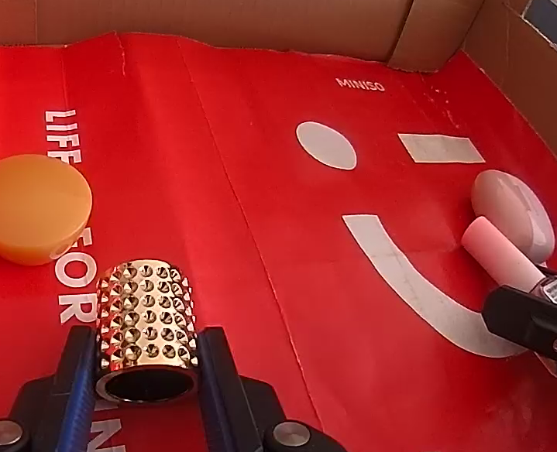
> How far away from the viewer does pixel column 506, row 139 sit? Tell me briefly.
Around 0.282 m.
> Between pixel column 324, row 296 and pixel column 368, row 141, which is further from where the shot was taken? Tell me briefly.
I'd go with pixel column 368, row 141.
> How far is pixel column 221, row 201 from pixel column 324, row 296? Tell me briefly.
Approximately 0.049 m.
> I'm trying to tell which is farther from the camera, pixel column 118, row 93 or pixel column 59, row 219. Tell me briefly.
Pixel column 118, row 93 is further.
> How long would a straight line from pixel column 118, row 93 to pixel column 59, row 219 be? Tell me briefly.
It comes to 0.083 m.
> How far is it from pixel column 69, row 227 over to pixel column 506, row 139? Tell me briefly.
0.267 m
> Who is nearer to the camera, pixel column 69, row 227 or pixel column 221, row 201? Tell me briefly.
Pixel column 69, row 227, I think.
